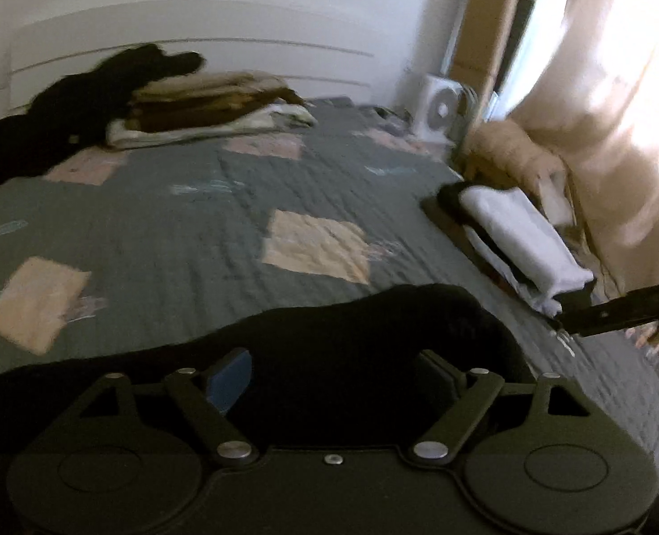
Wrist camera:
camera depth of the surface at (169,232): 0.577 m
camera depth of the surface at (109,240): 0.528 m
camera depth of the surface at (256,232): 0.626 m
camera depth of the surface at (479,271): 0.646 m
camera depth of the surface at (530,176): 1.134 m
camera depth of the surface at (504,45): 1.306 m
